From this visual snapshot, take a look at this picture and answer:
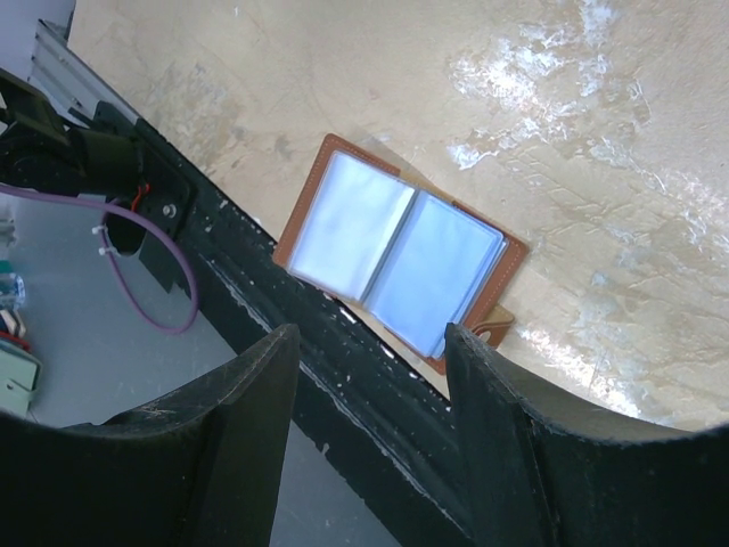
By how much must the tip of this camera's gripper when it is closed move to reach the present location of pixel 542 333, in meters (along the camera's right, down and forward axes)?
(0.103, 0.014, 0.119)

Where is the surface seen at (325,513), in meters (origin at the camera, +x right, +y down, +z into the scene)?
(-0.040, 0.192, 0.366)

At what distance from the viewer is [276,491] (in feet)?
0.381

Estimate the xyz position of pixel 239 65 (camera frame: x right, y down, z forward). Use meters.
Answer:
(-0.117, -0.189, 0.390)

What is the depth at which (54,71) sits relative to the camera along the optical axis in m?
0.570

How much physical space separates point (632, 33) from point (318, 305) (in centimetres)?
26.6

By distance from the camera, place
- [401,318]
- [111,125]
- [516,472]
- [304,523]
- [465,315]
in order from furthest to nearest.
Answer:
[111,125] → [304,523] → [401,318] → [465,315] → [516,472]

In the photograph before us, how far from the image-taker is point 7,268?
2.217 ft

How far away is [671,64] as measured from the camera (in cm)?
22.4

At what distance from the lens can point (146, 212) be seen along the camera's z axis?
463 mm

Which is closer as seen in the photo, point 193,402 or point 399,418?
point 193,402

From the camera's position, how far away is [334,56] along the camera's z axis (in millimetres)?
336

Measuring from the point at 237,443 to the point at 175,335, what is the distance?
0.419m

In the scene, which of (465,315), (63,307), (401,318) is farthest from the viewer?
(63,307)

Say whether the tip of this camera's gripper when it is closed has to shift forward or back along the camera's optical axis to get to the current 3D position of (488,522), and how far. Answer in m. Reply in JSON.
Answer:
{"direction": "back", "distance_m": 0.056}

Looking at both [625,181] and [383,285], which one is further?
[383,285]

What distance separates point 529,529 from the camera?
0.072 m

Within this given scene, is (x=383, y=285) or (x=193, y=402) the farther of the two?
(x=383, y=285)

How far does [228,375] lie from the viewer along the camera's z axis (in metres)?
0.098

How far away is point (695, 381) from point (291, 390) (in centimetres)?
21.3

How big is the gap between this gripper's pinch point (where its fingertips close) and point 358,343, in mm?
194

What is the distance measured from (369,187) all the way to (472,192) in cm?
6.7

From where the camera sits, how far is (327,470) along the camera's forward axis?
1.187ft

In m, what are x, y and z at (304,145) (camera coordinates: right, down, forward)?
(-0.055, -0.108, 0.358)

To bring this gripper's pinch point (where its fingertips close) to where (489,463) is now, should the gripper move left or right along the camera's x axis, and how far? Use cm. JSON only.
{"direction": "right", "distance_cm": 2.5}

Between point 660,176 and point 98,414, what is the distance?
641 mm

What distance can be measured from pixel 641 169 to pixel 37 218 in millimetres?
729
